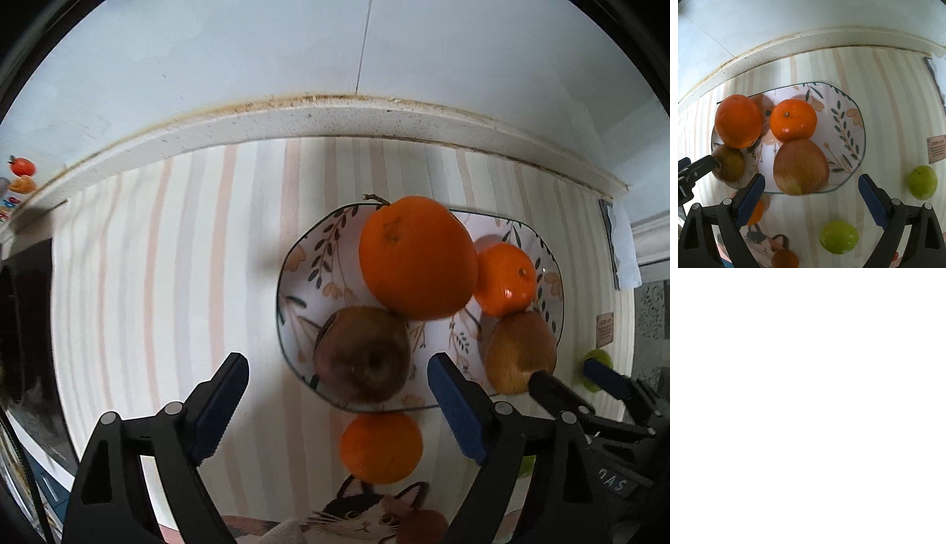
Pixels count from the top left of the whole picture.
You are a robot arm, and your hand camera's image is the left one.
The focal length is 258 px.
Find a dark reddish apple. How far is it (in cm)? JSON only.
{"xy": [362, 360], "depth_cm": 13.8}
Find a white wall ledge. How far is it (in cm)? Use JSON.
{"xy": [335, 113], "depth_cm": 19.2}
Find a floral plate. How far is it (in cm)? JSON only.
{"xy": [300, 268], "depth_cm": 18.6}
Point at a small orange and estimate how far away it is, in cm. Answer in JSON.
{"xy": [381, 448], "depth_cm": 14.8}
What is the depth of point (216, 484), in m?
0.179
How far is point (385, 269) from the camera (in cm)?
14.7
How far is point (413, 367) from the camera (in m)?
0.194
